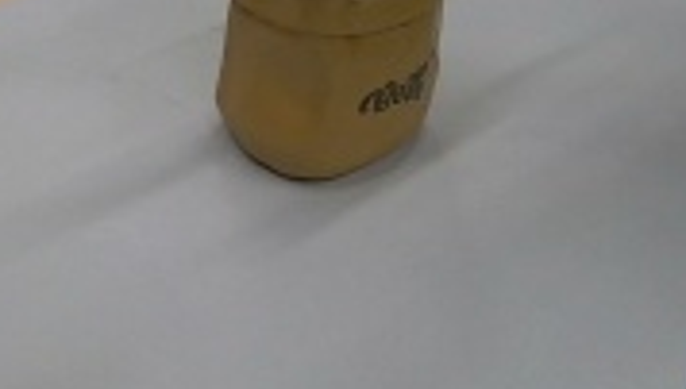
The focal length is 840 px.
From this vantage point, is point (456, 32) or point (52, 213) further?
point (456, 32)

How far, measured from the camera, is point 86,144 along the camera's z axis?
326 mm

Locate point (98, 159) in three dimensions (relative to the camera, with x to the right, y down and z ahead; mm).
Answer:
(-96, -13, 319)

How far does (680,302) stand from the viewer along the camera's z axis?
11.13 inches

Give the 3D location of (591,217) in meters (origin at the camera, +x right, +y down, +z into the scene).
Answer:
(0.088, 0.009, 0.313)

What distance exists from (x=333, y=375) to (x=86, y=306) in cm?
8.3

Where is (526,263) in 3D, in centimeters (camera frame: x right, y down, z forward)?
(6.1, 2.4, 29.1)

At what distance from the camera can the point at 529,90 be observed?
37.8cm

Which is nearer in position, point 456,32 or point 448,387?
point 448,387

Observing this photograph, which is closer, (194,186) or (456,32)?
(194,186)

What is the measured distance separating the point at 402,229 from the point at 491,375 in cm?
6.8

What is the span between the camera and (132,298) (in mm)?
264

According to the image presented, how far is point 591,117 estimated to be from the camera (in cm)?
36.3

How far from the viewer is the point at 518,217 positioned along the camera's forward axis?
0.31m

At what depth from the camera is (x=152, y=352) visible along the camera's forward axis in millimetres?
248

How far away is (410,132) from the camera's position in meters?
0.33

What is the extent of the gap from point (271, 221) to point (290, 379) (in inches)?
2.81

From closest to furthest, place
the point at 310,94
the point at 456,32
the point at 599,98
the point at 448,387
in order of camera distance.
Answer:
1. the point at 448,387
2. the point at 310,94
3. the point at 599,98
4. the point at 456,32

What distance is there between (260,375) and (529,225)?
117mm

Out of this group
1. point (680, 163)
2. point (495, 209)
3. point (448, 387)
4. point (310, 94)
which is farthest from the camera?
point (680, 163)

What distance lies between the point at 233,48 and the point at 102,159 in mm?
67

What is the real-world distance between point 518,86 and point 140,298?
0.20m

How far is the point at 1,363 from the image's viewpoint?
23.9cm
